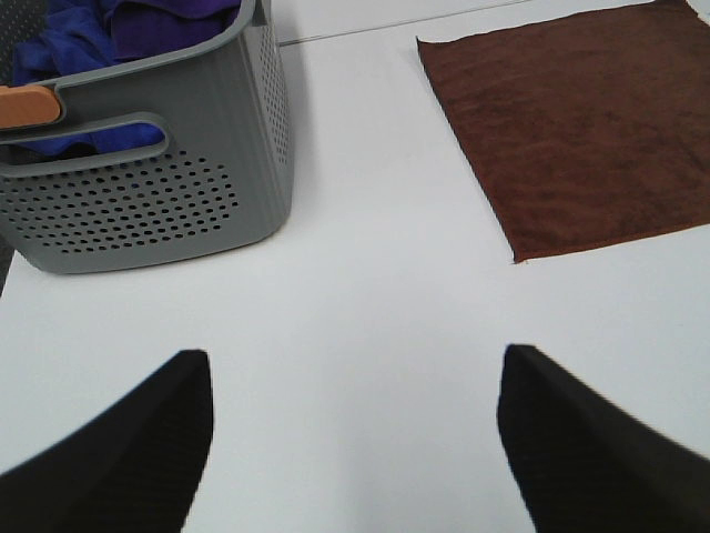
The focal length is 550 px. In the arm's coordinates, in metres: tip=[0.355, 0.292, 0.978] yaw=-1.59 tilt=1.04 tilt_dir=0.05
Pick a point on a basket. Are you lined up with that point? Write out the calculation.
Basket: pixel (156, 200)
Where the gripper would land, going straight down: below the image
Offset right in the image: about -0.162 m
Offset up in the image: about 0.232 m
Image right, in the arm's axes = (cos(yaw), sin(yaw)) = (cos(-1.59), sin(-1.59)) = (-0.019, -1.000)
Image up, in the arm's axes = (-sin(yaw), cos(yaw)) = (1.000, -0.019)
Move = offset right * image right + offset up * image up = -0.162 * (-0.019, -1.000) + 0.232 * (1.000, -0.019) = (0.235, 0.158) m
Goal = tip + move = (0.355, 0.292) + (0.235, 0.158) = (0.590, 0.450) m
Length of the move = sqrt(0.235^2 + 0.158^2) = 0.283 m
Lined up (within 0.02 m)? 0.283 >= 0.02, so no
